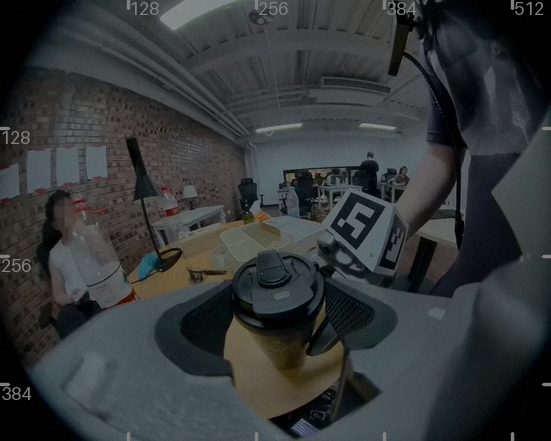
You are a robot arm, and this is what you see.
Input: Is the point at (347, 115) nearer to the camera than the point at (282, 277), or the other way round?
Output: point at (282, 277)
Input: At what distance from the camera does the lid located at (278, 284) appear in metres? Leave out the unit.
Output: 0.090
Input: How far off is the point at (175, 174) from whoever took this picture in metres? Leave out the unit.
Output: 1.543
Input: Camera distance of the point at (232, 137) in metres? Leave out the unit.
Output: 3.363
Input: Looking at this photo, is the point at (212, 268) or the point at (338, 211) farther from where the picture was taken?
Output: point at (212, 268)
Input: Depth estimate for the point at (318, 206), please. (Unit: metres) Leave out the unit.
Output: 4.015
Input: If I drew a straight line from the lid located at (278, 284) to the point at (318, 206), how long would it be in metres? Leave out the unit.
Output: 4.172
